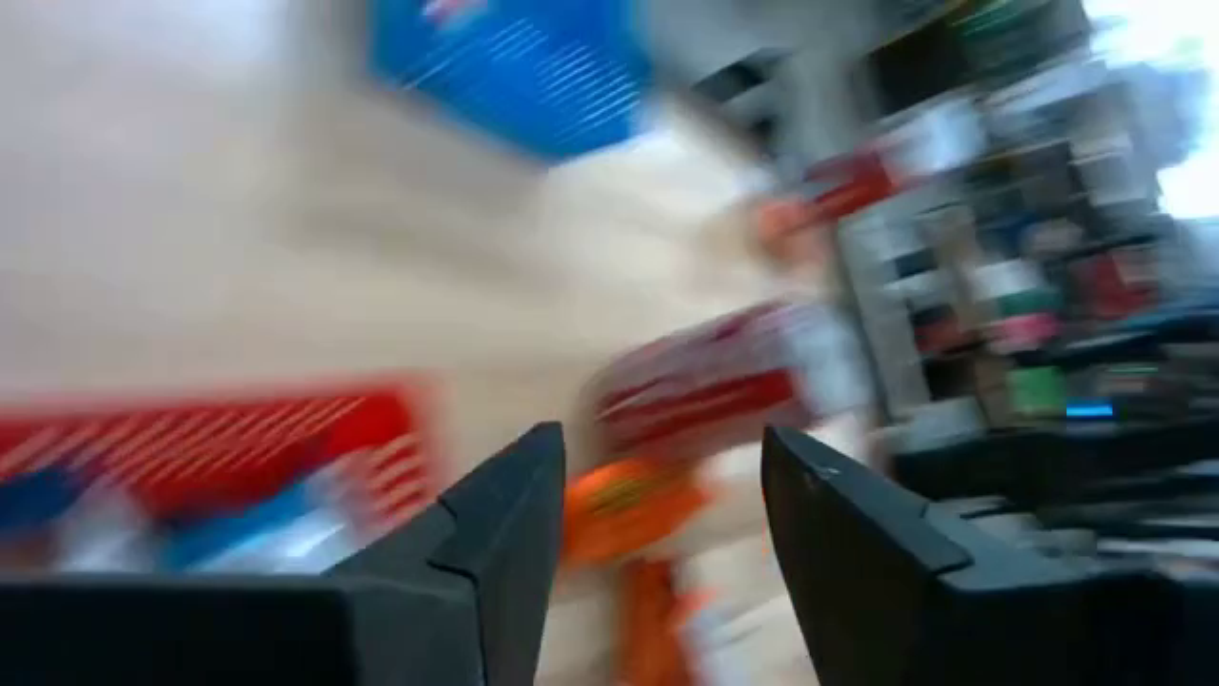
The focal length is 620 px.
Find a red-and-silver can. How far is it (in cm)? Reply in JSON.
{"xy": [755, 370], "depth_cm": 27.2}
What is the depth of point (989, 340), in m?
1.563
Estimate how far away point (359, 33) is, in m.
0.283
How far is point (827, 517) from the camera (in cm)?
8.0
